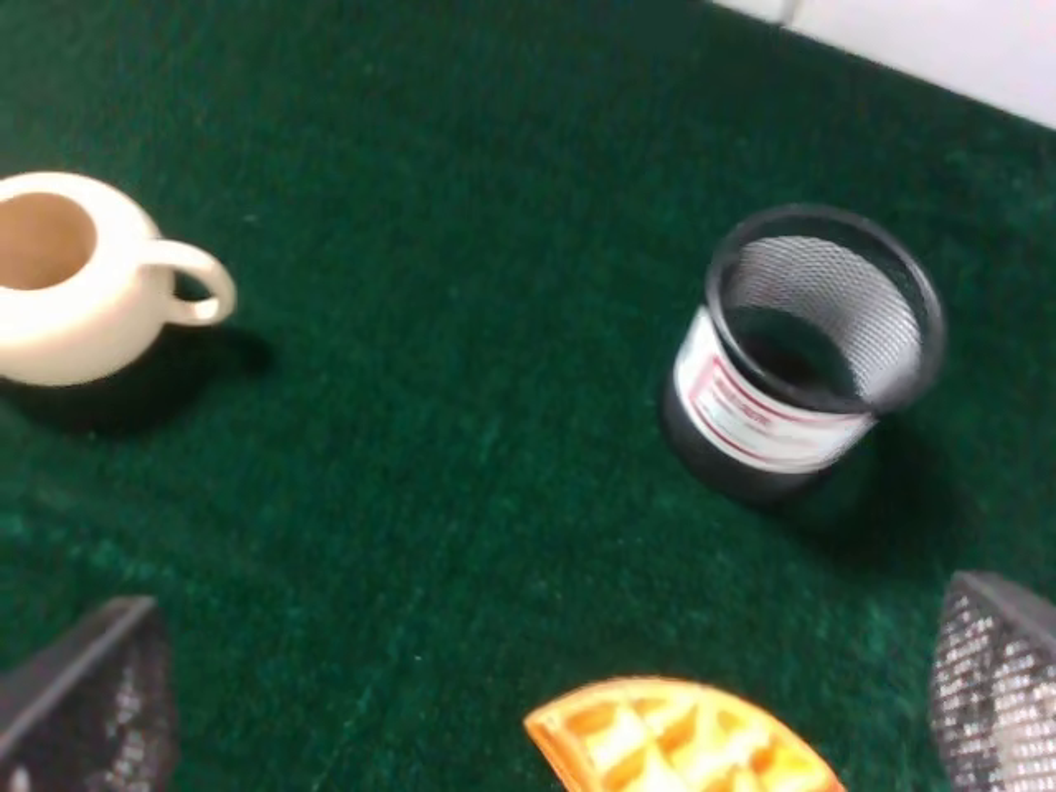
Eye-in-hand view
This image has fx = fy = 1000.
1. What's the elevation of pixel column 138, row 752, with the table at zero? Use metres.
0.284 m.
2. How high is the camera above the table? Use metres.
0.395 m.
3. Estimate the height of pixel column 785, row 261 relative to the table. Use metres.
0.067 m.
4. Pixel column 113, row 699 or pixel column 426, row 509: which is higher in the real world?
Pixel column 113, row 699.
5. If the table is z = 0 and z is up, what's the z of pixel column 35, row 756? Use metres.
0.302 m.
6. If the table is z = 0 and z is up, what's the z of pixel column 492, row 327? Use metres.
0.000 m.
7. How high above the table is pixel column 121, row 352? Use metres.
0.025 m.
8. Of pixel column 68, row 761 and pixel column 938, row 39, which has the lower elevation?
Pixel column 938, row 39.
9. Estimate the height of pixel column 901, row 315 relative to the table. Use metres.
0.077 m.
